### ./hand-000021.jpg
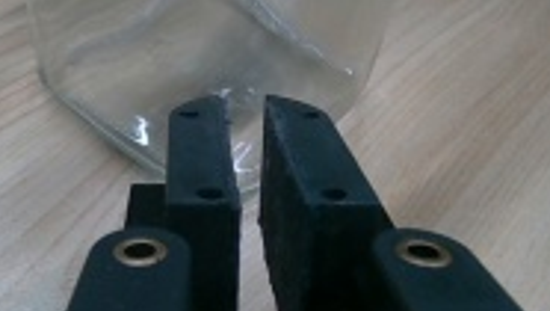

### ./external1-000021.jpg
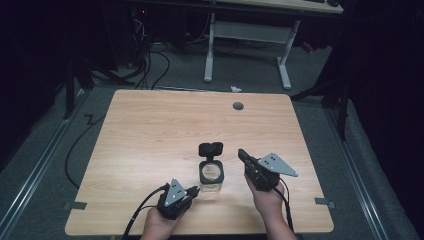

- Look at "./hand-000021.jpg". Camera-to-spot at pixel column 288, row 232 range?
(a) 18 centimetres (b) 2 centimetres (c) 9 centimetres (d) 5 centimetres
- c
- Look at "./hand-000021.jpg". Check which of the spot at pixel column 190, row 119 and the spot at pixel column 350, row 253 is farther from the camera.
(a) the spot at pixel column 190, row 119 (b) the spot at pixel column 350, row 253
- a
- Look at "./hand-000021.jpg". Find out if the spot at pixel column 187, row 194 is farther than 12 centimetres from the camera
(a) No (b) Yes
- a
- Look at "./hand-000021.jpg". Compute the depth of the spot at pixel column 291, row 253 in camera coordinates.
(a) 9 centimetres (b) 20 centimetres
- a
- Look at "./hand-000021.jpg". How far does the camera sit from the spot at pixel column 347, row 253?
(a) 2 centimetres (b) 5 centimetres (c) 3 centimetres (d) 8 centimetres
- d
